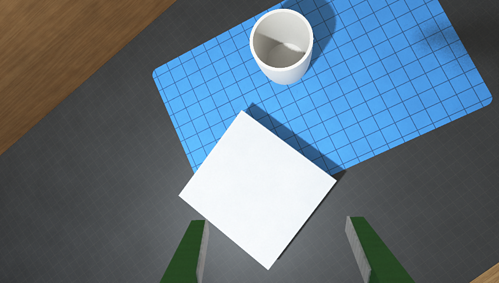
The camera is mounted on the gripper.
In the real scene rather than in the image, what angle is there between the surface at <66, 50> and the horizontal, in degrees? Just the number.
90
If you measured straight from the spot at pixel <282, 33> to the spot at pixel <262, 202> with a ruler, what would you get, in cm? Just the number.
27
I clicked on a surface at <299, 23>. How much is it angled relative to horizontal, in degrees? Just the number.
89
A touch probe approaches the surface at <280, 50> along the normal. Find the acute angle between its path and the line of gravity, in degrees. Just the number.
0
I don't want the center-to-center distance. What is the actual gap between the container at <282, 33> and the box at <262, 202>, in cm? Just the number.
7
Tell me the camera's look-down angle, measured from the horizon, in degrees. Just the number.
80
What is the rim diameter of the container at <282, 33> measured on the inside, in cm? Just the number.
8
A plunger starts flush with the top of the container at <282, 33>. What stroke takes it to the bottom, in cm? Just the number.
11
